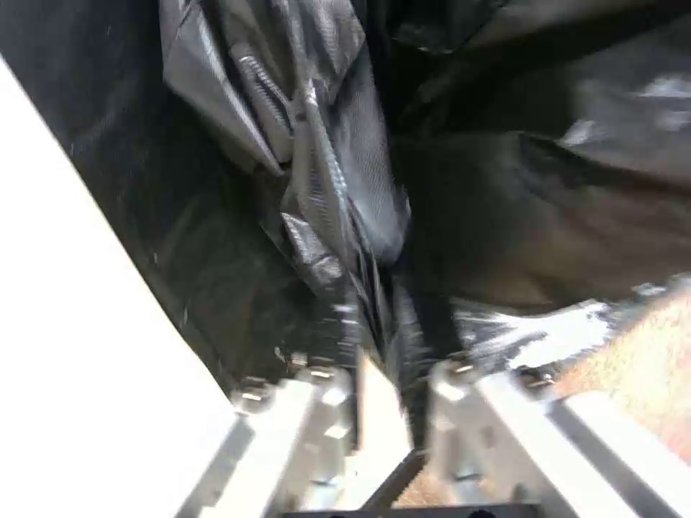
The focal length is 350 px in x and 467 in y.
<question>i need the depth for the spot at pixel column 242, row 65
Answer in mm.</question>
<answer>About 129 mm.</answer>
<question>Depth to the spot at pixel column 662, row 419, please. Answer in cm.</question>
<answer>It's 51.9 cm away.</answer>
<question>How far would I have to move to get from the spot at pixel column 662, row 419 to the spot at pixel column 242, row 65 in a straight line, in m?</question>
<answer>Around 0.686 m, point to point.</answer>
